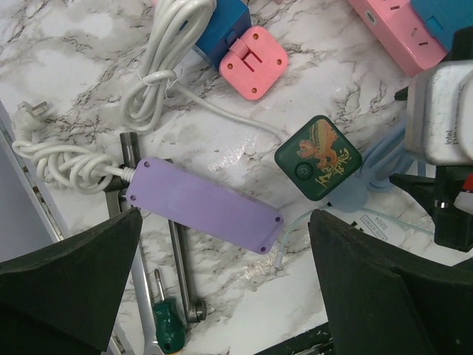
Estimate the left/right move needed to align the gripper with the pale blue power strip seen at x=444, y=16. Right: 17.2 centimetres.
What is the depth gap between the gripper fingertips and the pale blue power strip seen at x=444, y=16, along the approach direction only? 16.8 centimetres.
